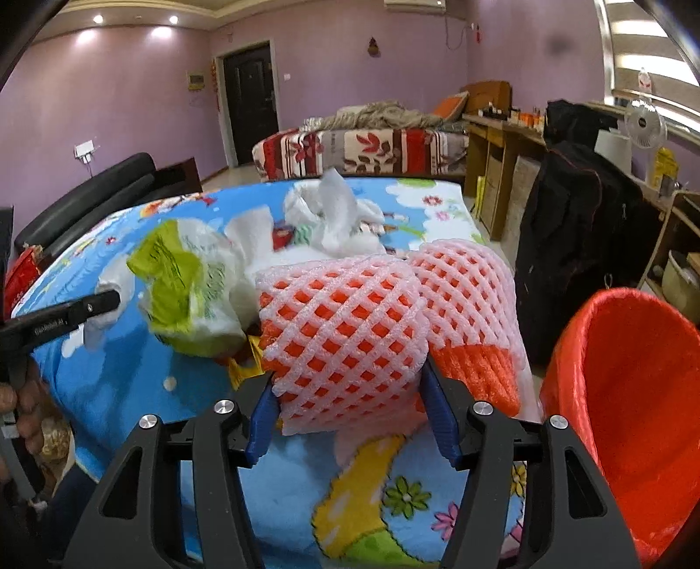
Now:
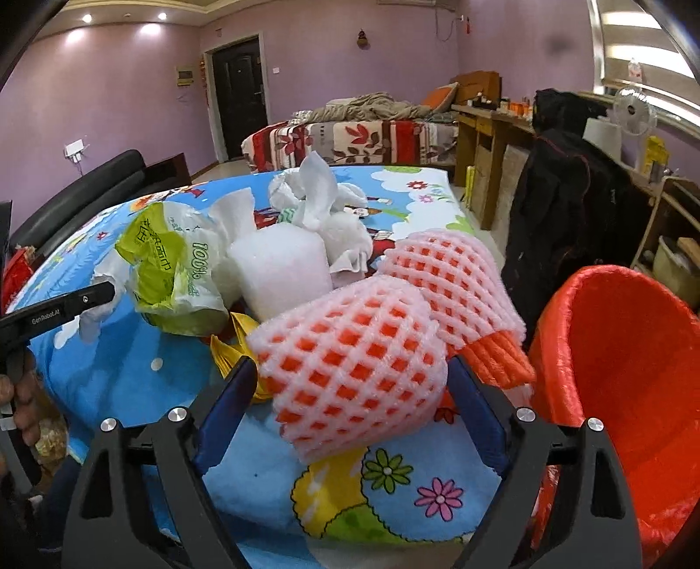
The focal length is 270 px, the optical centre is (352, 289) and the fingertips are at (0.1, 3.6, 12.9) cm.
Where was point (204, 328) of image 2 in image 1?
[219, 350]
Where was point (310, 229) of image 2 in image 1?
[330, 252]
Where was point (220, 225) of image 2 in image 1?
[237, 245]
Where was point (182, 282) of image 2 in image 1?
[199, 304]
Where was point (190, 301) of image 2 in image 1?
[208, 326]
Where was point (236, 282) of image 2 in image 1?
[254, 306]
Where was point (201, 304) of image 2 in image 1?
[218, 329]
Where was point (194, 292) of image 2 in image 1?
[211, 315]
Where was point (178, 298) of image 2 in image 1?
[195, 322]
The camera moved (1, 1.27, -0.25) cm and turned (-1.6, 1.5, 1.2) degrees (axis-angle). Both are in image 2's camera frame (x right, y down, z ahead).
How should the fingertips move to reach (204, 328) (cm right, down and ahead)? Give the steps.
Match in image 1: (219, 350)
Lens distortion: too large to triangulate
Depth by eye ≈ 18.2 cm
Right of the camera ≈ -11.3 cm
Down from the camera ≈ 3.0 cm
From the fingertips = (right, down, depth) - fingertips = (-11.3, 3.0, 18.2) - (0.1, 3.6, 12.9) = (-11.4, -0.6, 5.3) cm
Is that point where the fingertips would close? no
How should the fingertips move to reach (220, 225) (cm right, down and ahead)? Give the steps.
Match in image 1: (237, 245)
Lens distortion: too large to triangulate
Depth by eye ≈ 18.6 cm
Right of the camera ≈ -10.1 cm
Down from the camera ≈ -4.9 cm
From the fingertips = (right, down, depth) - fingertips = (-10.1, -4.9, 18.6) - (0.1, 3.6, 12.9) = (-10.2, -8.5, 5.7) cm
Is that point where the fingertips would close? no
